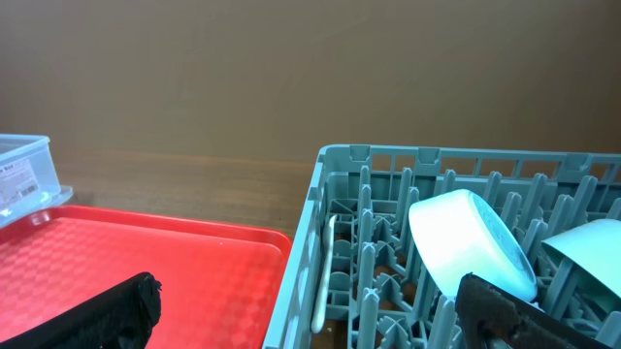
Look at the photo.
<question>Give me the depth of the spoon @ (325, 271). Answer in centimetres. A rough figure will do. Use a full sentence.</question>
<answer>From the look of it, the spoon @ (325, 271) is 32 centimeters from the camera.</answer>
<question>Checking: how far is pixel (321, 106) from my camera right now, in centimetres? A rough figure will do. Use a full sentence.</question>
<answer>In this image, the depth of pixel (321, 106) is roughly 61 centimeters.</answer>
<question>How far away from the viewer does pixel (354, 131) sit, in centimetres? A rough figure will do. Use a full sentence.</question>
<answer>In camera coordinates, pixel (354, 131) has a depth of 61 centimeters.</answer>
<question>Are the camera and pixel (206, 51) more than 90 centimeters apart? Yes or no?</question>
<answer>no</answer>
<question>Is pixel (518, 51) or is pixel (132, 67) the farther one from the camera? Use a full sentence.</question>
<answer>Comparing pixel (518, 51) with pixel (132, 67), the object at greater depth is pixel (132, 67).</answer>
<question>What's the camera depth reading for pixel (43, 38), in centimetres? A rough figure will do. Use a full sentence.</question>
<answer>Relative to the camera, pixel (43, 38) sits at a depth of 65 centimeters.</answer>
<question>Guess how far pixel (597, 72) is from the lens. Answer in centimetres. A rough figure will do. Use a full sentence.</question>
<answer>The estimated depth of pixel (597, 72) from the camera is 50 centimeters.</answer>
